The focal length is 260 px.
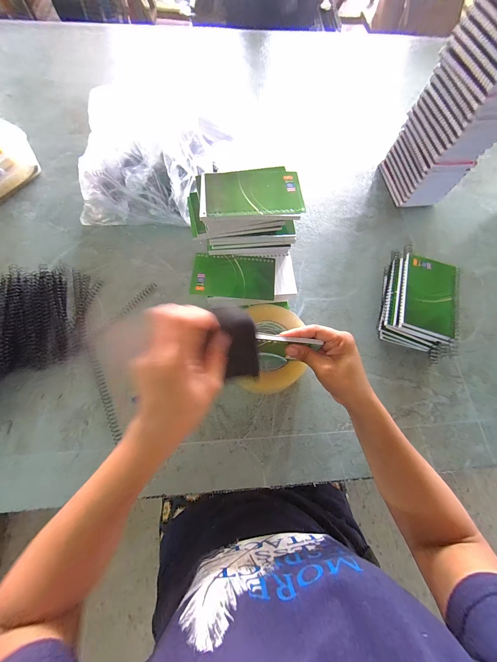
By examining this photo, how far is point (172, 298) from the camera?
456mm

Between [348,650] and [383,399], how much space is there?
29.2cm

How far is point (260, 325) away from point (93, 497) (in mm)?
280

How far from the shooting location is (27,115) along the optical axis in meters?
0.633

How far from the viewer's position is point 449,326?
380 millimetres

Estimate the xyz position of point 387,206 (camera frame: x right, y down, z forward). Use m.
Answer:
(0.298, -0.267, 0.560)

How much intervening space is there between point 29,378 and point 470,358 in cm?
70.1

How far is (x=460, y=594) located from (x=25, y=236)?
2.583 feet

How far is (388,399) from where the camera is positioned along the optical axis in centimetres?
41.1

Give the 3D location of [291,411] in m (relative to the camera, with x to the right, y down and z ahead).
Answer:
(0.066, 0.122, 0.398)

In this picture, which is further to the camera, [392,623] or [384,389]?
[384,389]

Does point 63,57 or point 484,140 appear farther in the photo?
point 63,57

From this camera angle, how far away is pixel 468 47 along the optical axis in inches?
14.78

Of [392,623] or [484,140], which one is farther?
[484,140]

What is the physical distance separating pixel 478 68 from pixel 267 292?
0.426 metres

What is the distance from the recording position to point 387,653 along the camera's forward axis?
0.183 metres

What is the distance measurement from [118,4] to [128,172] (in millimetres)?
1415

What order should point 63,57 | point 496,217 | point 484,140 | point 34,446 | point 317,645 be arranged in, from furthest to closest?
point 63,57 > point 496,217 > point 484,140 > point 34,446 > point 317,645

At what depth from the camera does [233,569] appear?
268mm

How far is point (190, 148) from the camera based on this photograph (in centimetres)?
38.5

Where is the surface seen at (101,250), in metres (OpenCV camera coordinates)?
(-0.274, -0.150, 0.485)

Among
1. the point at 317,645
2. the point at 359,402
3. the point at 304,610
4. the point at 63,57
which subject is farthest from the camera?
the point at 63,57

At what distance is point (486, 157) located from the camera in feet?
2.185
